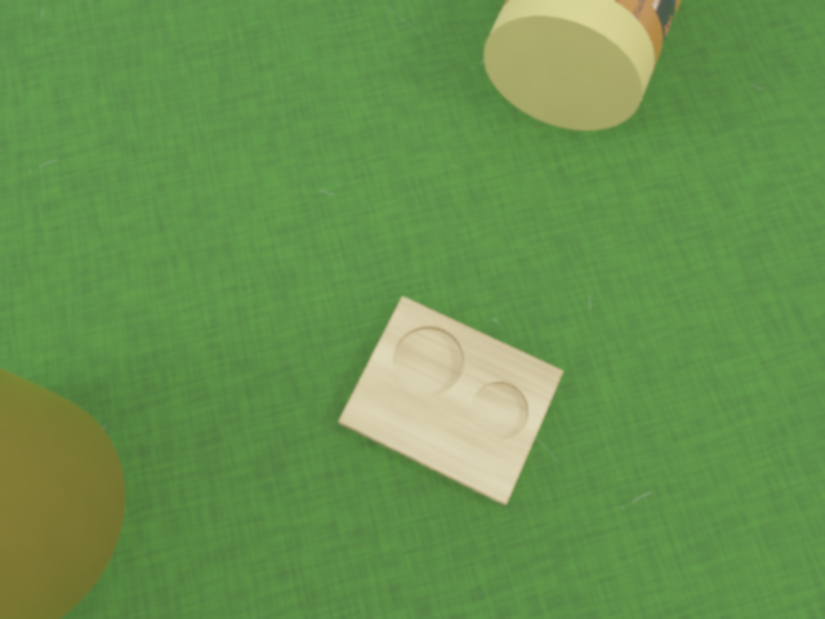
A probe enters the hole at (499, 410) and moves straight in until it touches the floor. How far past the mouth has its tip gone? 0.4 centimetres
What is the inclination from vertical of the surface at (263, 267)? 90°
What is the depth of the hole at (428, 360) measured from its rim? 0.5 centimetres
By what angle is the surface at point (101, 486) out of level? 87°
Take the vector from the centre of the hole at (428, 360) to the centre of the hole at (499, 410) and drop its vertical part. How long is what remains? 3.4 centimetres
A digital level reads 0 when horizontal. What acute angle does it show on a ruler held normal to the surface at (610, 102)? 0°
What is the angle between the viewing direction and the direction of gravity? 16°
